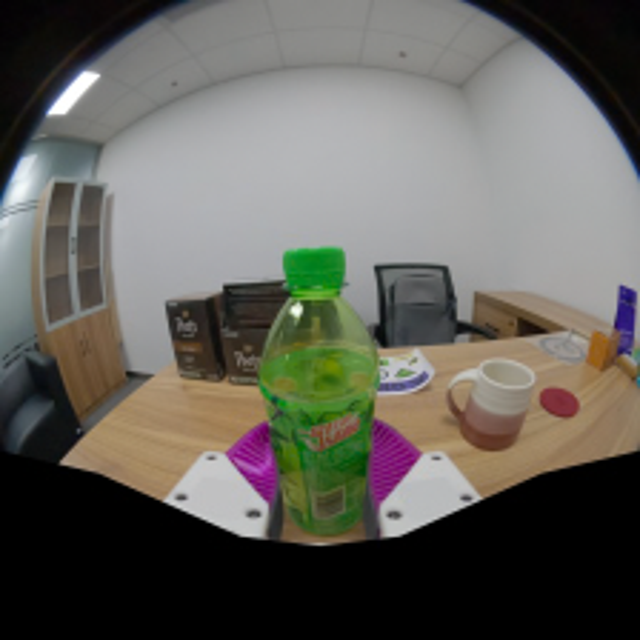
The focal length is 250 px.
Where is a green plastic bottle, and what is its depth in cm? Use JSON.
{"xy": [318, 401], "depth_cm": 9.0}
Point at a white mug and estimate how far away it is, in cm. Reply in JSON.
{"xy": [492, 395], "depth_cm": 19.2}
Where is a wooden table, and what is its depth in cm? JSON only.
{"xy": [187, 430], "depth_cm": 26.9}
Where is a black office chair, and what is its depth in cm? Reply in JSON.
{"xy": [415, 298], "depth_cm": 109.7}
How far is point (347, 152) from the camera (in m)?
1.410
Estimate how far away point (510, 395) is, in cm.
17.9
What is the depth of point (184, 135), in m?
1.373
